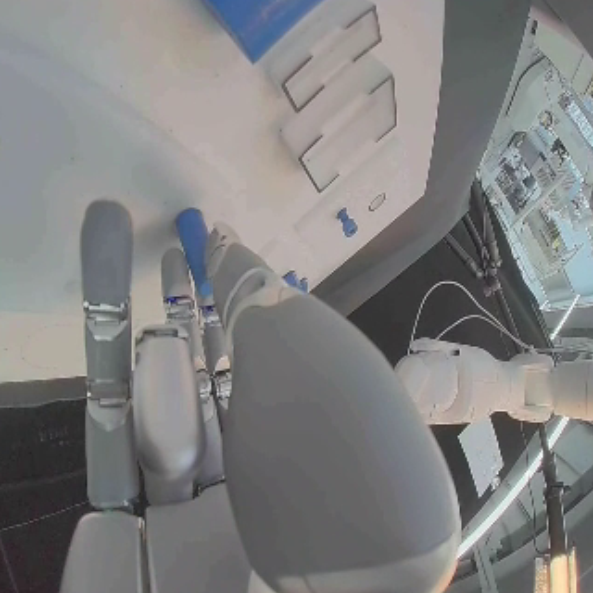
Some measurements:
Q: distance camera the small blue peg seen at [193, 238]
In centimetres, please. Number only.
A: 12.1
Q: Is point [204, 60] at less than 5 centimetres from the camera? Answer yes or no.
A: No
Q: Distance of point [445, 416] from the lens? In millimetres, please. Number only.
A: 318
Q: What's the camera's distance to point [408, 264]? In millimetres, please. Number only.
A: 662
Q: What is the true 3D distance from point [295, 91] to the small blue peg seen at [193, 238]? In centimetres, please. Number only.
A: 7.7
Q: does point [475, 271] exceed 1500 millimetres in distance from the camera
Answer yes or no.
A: No
